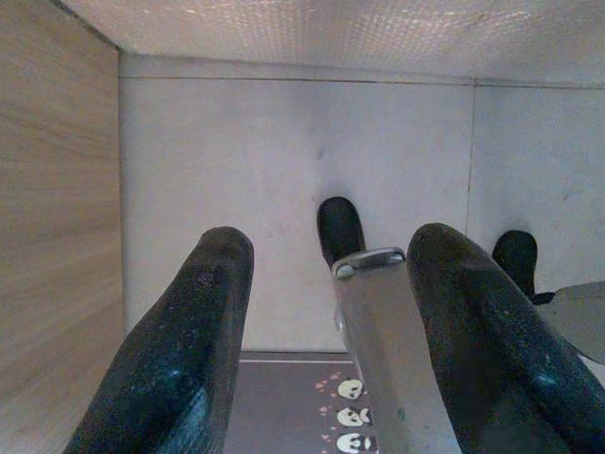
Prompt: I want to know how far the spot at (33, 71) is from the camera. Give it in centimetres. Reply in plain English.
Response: The range from the camera to the spot at (33, 71) is 40.0cm.

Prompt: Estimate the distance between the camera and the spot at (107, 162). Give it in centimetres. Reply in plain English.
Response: The estimated depth of the spot at (107, 162) from the camera is 56.0cm.

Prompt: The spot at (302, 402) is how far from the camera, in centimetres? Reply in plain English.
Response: The camera sees the spot at (302, 402) at a depth of 65.4cm.

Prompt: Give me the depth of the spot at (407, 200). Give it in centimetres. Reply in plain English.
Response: The depth of the spot at (407, 200) is 62.0cm.

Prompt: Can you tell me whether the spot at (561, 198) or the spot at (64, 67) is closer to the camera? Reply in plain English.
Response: In the depth comparison of the spot at (561, 198) and the spot at (64, 67), the closer one is the spot at (64, 67).

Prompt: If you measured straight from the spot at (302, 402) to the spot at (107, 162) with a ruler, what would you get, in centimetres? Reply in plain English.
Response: A straight line from the spot at (302, 402) to the spot at (107, 162) would be 49.5cm long.

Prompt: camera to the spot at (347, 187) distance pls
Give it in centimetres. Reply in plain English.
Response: The depth of the spot at (347, 187) is 61.8cm.

